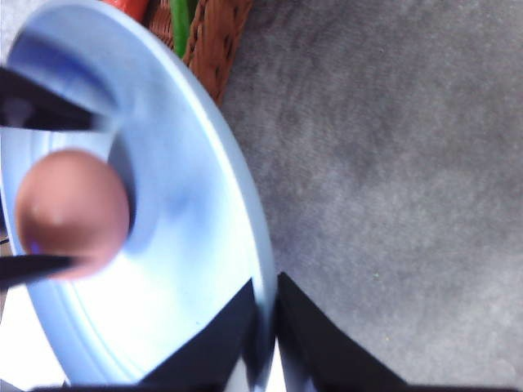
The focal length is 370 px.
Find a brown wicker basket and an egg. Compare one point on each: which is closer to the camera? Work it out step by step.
Brown wicker basket: pixel (218, 22), depth ≈ 22.3 cm
Egg: pixel (71, 204), depth ≈ 15.3 cm
Comparison: 15.3 < 22.3
Closer: egg
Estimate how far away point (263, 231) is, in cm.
9.6
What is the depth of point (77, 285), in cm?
21.1
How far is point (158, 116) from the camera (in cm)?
14.2
